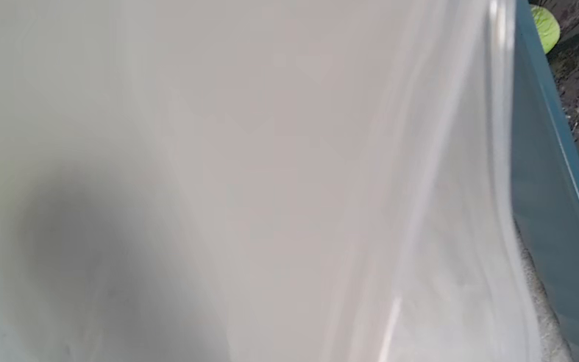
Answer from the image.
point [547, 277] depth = 0.272 metres
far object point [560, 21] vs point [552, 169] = point [560, 21]
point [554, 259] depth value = 0.254 metres
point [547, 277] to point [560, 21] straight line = 0.141 metres
